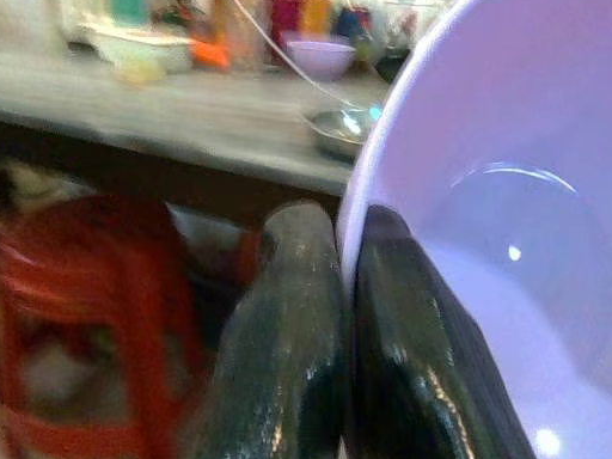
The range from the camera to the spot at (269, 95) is 84 centimeters.
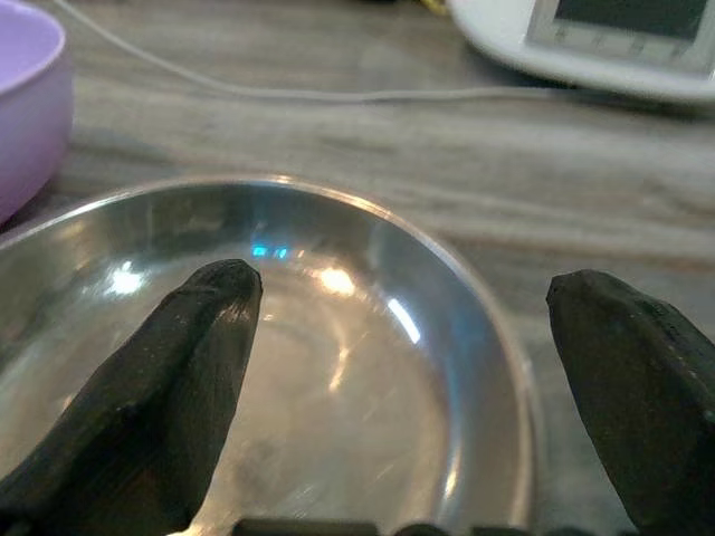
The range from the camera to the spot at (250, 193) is 17 centimeters.
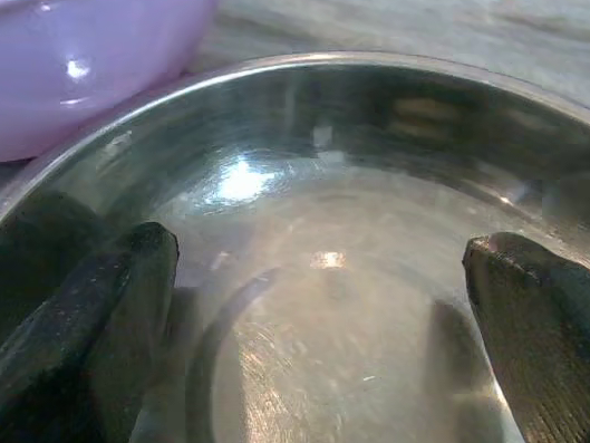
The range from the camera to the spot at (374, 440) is 9 centimeters.
